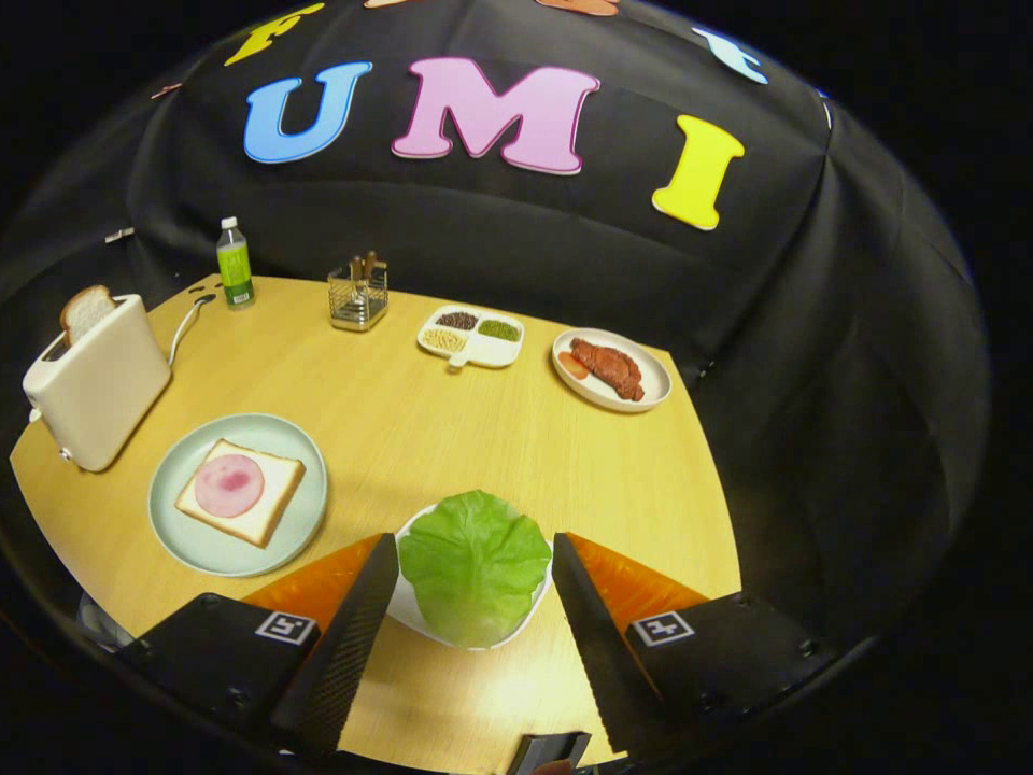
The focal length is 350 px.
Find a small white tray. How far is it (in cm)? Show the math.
Pixel: (487, 351)
Endpoints: (422, 327), (519, 351)
Span in pixels = √((519 − 422)² + (351 − 327)²) = 100 px
Real span ≈ 15.9 cm
Distance from the camera = focal length × real span / span in pixels = 350 × 15.9 / 100 = 55.6 cm
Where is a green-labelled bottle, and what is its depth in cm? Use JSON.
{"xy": [234, 262], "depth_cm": 47.7}
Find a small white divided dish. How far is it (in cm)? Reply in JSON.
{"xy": [592, 389], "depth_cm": 45.2}
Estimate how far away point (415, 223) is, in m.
0.601
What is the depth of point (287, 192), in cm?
54.4
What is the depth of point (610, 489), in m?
0.362
